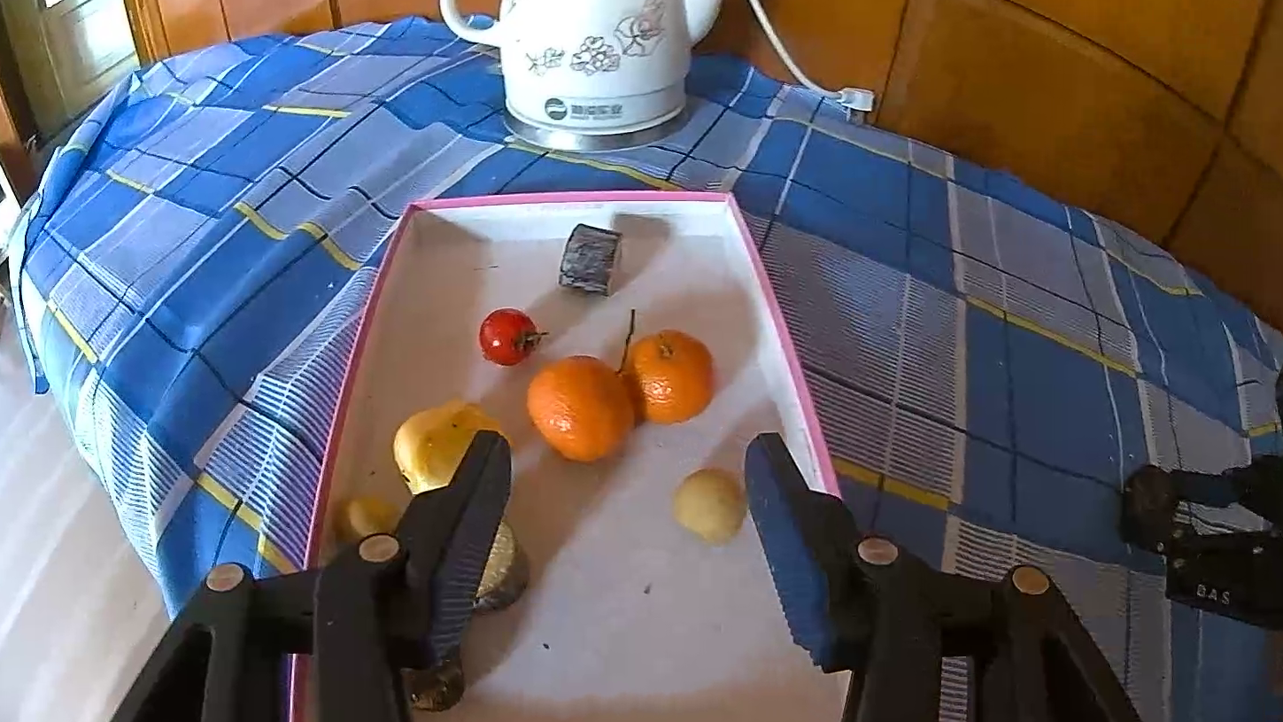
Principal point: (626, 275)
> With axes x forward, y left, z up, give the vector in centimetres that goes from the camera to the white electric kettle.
33.3, 1.5, 18.9
